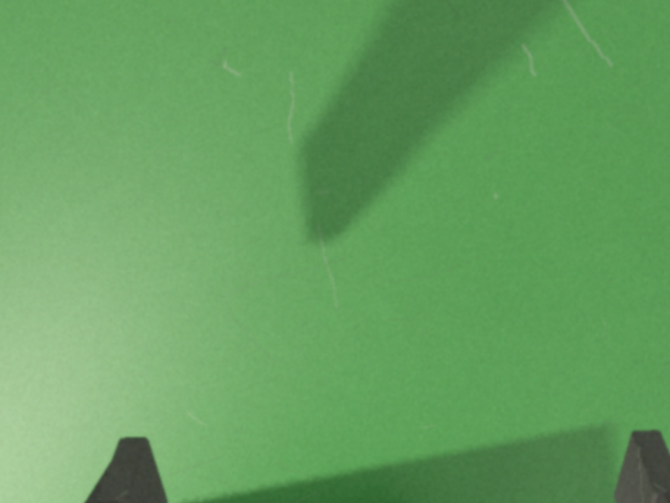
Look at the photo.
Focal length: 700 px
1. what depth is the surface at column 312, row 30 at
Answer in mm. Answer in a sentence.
From where the picture was taken, the surface at column 312, row 30 is about 123 mm away.
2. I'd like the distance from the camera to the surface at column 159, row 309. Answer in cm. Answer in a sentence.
Looking through the camera, the surface at column 159, row 309 is about 16.1 cm away.
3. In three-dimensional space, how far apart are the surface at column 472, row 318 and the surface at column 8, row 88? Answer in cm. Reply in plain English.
Straight-line distance, the surface at column 472, row 318 to the surface at column 8, row 88: 10.4 cm.
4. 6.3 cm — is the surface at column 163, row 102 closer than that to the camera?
no
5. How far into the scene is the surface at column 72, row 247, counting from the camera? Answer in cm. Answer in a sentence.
From where the picture was taken, the surface at column 72, row 247 is about 15.2 cm away.
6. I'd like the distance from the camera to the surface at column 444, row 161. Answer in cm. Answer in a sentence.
From where the picture was taken, the surface at column 444, row 161 is about 13.6 cm away.
